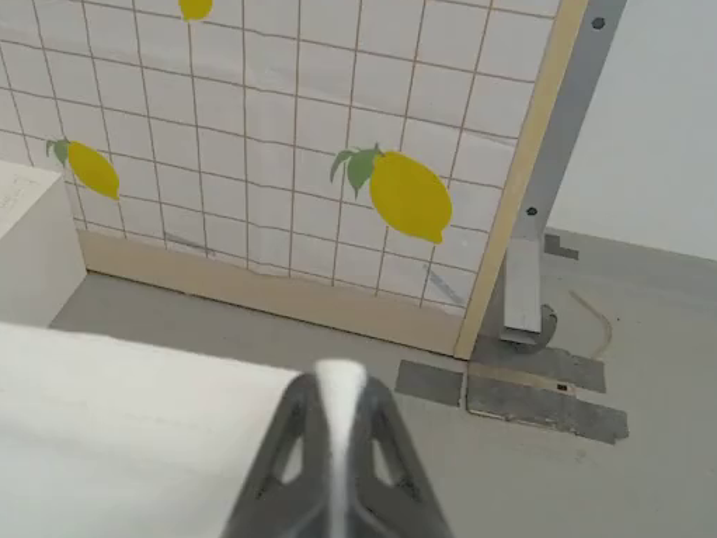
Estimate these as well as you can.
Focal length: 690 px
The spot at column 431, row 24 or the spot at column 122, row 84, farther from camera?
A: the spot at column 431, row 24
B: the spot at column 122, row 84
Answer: B
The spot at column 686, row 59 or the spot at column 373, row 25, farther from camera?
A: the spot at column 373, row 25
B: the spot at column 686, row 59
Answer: B
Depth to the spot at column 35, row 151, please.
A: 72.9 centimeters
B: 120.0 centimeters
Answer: A
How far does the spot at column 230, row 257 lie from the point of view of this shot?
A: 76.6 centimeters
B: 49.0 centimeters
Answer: A
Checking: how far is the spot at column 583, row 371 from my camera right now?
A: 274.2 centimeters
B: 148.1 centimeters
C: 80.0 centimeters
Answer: C
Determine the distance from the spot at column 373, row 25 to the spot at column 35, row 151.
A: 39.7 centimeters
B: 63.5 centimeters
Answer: A
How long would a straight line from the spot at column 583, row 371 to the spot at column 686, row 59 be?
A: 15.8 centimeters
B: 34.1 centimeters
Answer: B
